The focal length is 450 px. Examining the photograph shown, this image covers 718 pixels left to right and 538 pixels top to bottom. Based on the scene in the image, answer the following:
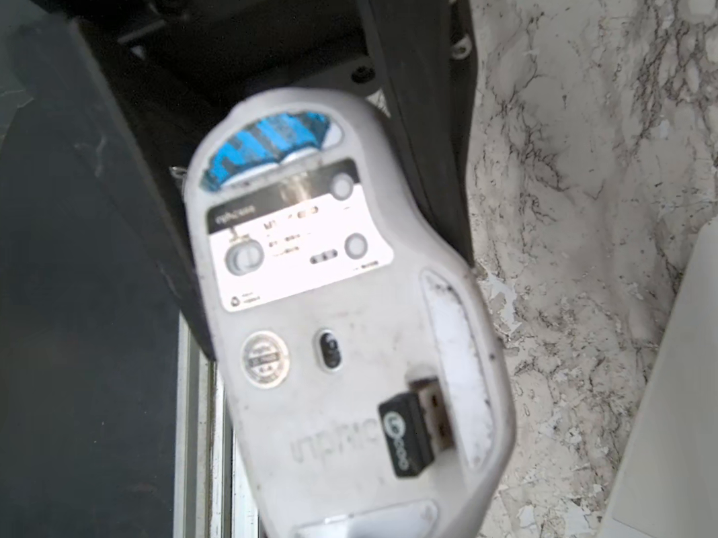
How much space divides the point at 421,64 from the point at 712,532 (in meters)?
0.35

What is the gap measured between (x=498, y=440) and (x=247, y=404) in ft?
0.18

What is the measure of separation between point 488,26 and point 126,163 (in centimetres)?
36.2

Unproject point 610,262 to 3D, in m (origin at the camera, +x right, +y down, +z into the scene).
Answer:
(0.197, -0.005, 0.325)

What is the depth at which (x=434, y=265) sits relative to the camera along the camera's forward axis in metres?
0.09

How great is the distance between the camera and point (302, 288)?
3.99 inches

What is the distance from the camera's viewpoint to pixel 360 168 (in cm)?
10.0

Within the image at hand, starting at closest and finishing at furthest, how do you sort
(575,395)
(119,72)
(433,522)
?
1. (433,522)
2. (119,72)
3. (575,395)

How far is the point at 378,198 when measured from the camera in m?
0.10

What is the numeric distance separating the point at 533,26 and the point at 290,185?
0.37 m

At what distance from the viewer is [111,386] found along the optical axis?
0.41 m

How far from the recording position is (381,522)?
89mm

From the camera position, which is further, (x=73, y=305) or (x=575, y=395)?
(x=73, y=305)

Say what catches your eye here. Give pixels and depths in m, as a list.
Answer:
- receiver (417, 430): 0.082 m

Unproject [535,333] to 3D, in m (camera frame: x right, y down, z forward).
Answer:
(0.138, 0.047, 0.330)

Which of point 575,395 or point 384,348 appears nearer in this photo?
point 384,348

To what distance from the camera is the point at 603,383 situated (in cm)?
30.8

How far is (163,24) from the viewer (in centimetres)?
12.4
